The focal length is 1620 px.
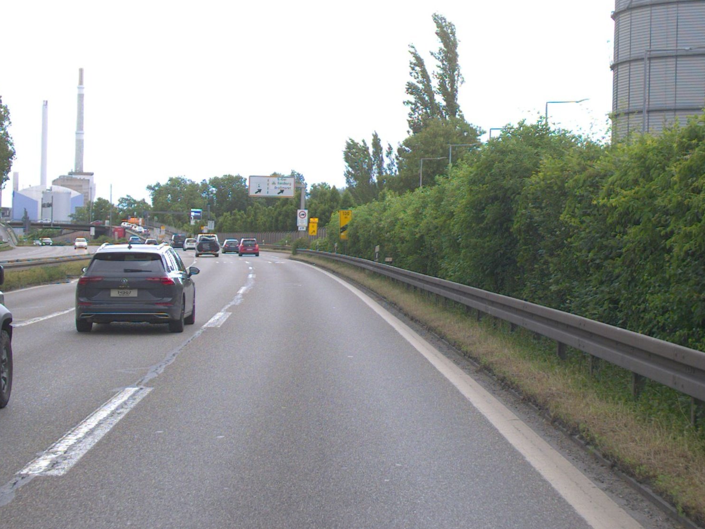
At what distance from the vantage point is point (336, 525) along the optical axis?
8.79 meters

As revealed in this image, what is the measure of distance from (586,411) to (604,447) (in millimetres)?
1965

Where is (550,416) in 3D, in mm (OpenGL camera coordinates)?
(1706, -1304, -13997)

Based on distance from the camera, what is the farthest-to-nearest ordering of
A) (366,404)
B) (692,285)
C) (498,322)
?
(498,322) → (366,404) → (692,285)

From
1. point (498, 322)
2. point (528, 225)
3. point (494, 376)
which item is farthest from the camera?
point (528, 225)

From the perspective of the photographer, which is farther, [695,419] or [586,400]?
[586,400]

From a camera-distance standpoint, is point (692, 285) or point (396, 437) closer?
point (396, 437)

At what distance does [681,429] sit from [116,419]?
494 centimetres

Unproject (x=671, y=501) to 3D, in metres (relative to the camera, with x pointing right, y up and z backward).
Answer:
(1.82, -1.34, -9.21)

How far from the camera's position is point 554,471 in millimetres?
10932

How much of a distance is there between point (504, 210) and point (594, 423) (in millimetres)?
13969

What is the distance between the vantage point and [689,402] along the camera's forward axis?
38.7 ft

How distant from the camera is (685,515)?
28.8 ft

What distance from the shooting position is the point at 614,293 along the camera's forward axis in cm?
1789

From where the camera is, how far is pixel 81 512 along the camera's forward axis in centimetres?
915

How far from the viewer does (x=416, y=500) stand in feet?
31.5

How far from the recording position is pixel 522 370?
17546 mm

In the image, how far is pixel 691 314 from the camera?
13.7 metres

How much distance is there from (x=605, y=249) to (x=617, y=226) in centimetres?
53

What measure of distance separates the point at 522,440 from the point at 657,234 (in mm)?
2965

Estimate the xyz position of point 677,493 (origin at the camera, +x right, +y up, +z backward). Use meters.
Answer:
(1.83, -1.28, -9.16)

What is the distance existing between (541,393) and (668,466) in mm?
5016

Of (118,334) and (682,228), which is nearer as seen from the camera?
(682,228)
